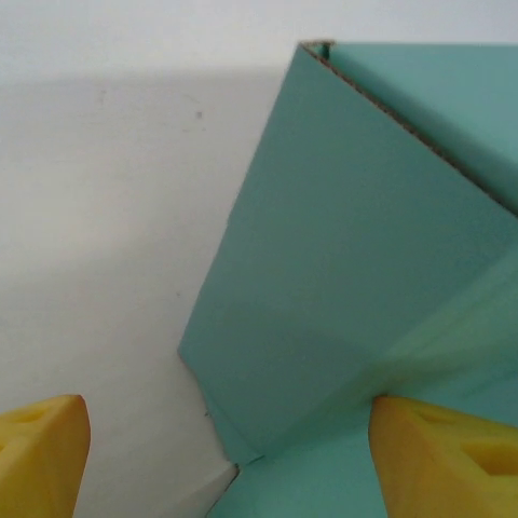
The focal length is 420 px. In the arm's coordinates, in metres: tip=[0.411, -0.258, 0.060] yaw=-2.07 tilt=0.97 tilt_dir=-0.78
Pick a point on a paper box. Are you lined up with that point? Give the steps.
Paper box: pixel (351, 247)
Going straight down, the gripper lands at: (185, 429)
Gap right in the image ≈ 0.003 m
Gap up in the image ≈ 0.022 m
Image right, in the arm's axes = (cos(yaw), sin(yaw)) = (cos(-2.07), sin(-2.07)) = (-0.479, -0.878)
Image up, in the arm's axes = (-sin(yaw), cos(yaw)) = (0.878, -0.479)
Move = gap right × image right + gap up × image up = 0.003 × (-0.479, -0.878) + 0.022 × (0.878, -0.479) = (0.018, -0.013) m
Target = tip + move = (0.411, -0.258) + (0.018, -0.013) = (0.429, -0.271) m
Length of the move = √(0.018² + (-0.013)²) = 0.022 m
Lined up (within 0.02 m)? 0.022 ≥ 0.02, so no
